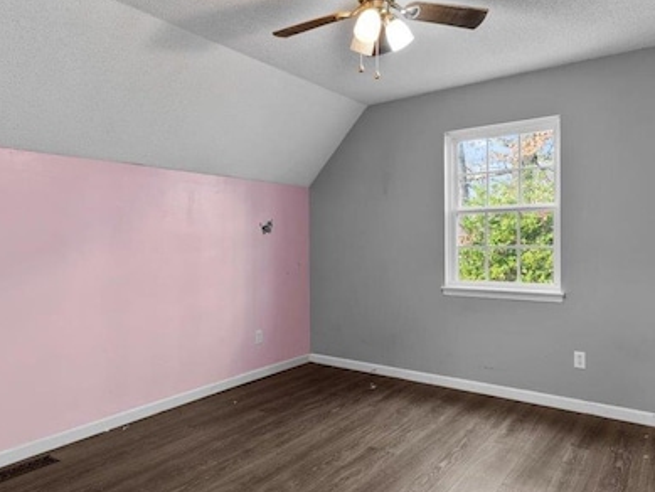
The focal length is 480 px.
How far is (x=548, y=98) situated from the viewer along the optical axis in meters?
3.53

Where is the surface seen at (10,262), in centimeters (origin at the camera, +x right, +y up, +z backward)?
(-186, -9, -293)

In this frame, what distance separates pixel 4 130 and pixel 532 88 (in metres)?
3.53

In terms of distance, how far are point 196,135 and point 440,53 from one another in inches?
73.8

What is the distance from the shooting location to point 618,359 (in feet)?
10.7

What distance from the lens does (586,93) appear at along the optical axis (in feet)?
11.0

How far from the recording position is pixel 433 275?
4.15 m

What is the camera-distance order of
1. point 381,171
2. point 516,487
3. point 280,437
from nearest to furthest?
point 516,487 < point 280,437 < point 381,171

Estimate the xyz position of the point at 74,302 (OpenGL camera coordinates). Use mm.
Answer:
(-1651, -369, -3236)

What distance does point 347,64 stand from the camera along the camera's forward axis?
347cm

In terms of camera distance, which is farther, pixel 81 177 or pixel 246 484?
pixel 81 177

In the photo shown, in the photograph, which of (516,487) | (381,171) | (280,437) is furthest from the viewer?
(381,171)

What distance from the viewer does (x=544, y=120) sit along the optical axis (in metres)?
3.56

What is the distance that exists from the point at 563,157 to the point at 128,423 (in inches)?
144

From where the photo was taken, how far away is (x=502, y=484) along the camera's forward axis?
8.11 feet

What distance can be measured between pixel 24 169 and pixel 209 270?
1.55 metres

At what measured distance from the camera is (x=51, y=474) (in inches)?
108

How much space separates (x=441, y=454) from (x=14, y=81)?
10.4 ft

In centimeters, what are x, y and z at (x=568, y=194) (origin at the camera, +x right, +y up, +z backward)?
(176, 38, -346)

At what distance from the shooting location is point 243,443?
3068mm

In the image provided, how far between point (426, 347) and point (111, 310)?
2531 mm

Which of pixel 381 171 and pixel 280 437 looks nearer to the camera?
pixel 280 437

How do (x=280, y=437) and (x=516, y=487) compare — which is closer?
(x=516, y=487)
